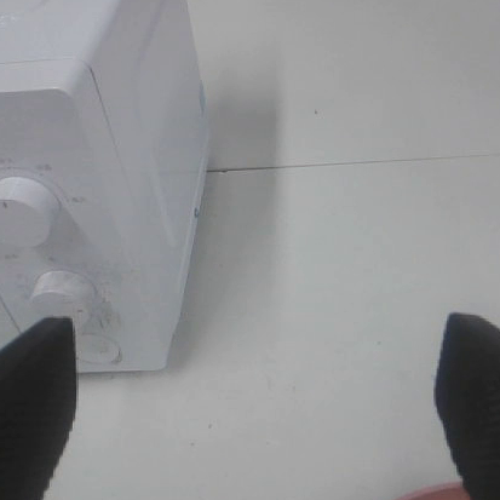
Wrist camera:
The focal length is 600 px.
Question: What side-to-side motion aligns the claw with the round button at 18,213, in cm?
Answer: Maybe 12.1 cm to the left.

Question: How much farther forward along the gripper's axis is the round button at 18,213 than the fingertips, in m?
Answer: 0.197 m or so.

